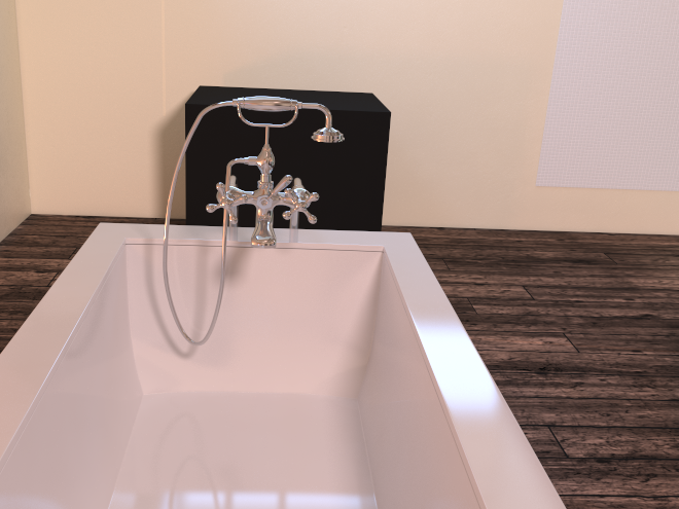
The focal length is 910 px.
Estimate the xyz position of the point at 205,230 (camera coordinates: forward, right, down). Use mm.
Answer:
(2297, -338, -59)

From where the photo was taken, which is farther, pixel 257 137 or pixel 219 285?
pixel 257 137

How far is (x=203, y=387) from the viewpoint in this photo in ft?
7.32

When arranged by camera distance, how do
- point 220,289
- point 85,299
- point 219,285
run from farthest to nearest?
point 219,285
point 220,289
point 85,299

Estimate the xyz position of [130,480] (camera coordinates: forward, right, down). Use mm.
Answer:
(1806, -422, 456)

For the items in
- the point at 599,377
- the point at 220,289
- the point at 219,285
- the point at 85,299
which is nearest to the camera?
the point at 85,299

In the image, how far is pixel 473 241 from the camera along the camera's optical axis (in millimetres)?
5012

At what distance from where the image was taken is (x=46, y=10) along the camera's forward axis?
4800 millimetres

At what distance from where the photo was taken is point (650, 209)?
5.34m

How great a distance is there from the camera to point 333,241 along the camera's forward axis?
226 cm

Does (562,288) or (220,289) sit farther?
(562,288)

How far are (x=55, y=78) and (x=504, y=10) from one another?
7.91 feet

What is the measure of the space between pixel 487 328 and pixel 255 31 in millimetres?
2190

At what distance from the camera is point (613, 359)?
3394 millimetres

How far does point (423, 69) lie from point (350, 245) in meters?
2.97

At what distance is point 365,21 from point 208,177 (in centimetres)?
148

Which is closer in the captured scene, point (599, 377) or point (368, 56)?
point (599, 377)

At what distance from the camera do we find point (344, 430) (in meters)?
2.07

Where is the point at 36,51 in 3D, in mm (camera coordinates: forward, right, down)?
(4848, -1589, -1059)

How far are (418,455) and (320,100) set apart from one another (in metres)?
2.92

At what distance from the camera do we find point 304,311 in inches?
88.6

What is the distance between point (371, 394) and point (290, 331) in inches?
10.7

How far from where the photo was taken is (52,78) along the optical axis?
16.1 feet
